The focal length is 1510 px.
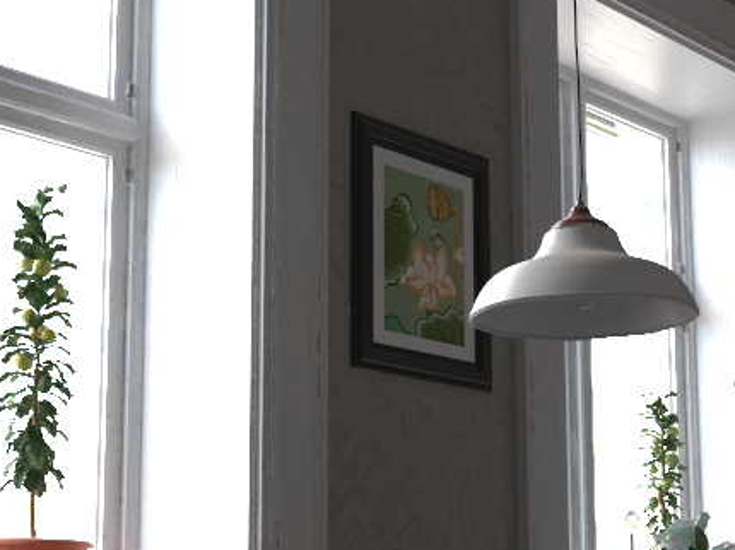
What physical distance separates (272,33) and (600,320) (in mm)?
1143

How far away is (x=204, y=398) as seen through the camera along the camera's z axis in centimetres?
335

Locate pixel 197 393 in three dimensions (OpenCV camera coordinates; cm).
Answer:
(-38, 27, 336)

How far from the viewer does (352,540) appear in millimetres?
3420

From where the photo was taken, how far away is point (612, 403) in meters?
11.6

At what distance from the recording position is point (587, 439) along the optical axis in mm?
4836

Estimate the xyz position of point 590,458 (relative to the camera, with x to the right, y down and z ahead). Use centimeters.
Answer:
(71, 59, 484)

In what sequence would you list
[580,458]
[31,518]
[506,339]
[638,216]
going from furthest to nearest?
[638,216], [580,458], [506,339], [31,518]

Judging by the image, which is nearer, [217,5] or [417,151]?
[217,5]

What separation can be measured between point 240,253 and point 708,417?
8.29 ft

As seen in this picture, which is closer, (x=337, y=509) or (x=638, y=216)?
(x=337, y=509)

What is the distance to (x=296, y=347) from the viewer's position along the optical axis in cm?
334

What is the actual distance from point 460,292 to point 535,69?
0.74 meters

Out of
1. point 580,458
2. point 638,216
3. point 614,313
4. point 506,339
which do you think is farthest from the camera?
point 638,216

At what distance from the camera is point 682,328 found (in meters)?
5.41

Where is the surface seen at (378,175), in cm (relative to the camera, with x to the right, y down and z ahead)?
(2, -24, 367)

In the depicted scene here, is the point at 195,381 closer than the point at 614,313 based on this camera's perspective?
No

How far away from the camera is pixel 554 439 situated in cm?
402

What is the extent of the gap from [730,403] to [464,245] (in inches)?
70.9

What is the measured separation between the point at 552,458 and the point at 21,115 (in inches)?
64.4

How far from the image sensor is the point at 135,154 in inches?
142

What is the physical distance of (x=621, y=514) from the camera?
11436mm

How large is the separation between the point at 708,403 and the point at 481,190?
5.83 ft
